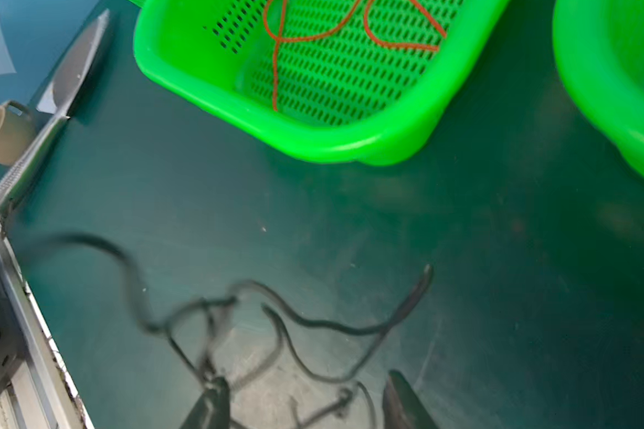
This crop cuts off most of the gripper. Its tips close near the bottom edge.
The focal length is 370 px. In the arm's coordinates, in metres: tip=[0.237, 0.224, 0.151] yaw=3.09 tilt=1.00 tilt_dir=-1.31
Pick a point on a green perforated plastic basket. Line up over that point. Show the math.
Green perforated plastic basket: at (596, 95)
Where the gripper would land: (407, 396)
Error right in the picture ≈ 0.096 m
Error up in the picture ≈ 0.090 m
Picture right, in the arm's axes = (cos(yaw), sin(yaw)) = (cos(3.09), sin(3.09)) = (-0.999, 0.052)
Picture up, in the arm's axes = (-sin(yaw), cos(yaw)) = (-0.052, -0.999)
Move = error right · picture right + error up · picture up = 0.096 · (-0.999, 0.052) + 0.090 · (-0.052, -0.999) = (-0.101, -0.085) m
Goal = tip + move = (0.237, 0.224) + (-0.101, -0.085) = (0.136, 0.139) m
Distance to move = √((-0.101)² + (-0.085)²) = 0.132 m
Already lined up (within 0.02 m)? 0.132 ≥ 0.02, so no
